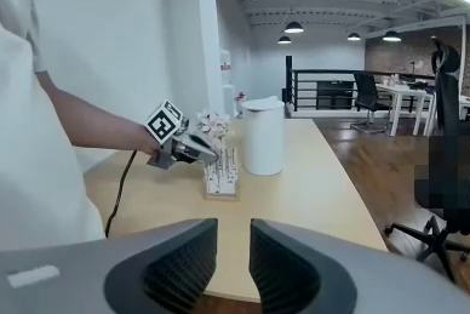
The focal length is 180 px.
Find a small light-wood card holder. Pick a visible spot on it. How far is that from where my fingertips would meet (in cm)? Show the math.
Where the fingertips would meet: at (221, 217), depth ~ 10.7 cm
Small light-wood card holder: at (221, 192), depth ~ 48.8 cm
Ahead = object depth - fingertip depth = 48.8 - 10.7 = 38.1 cm
Right of the fingertips ~ -2.6 cm
Down from the fingertips ~ 11.4 cm
Straight-line distance = sqrt(ahead**2 + right**2 + down**2) = sqrt(38.1**2 + (-2.6)**2 + 11.4**2) = 39.9 cm
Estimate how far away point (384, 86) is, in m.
2.473
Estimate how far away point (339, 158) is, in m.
2.059
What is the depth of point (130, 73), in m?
0.960
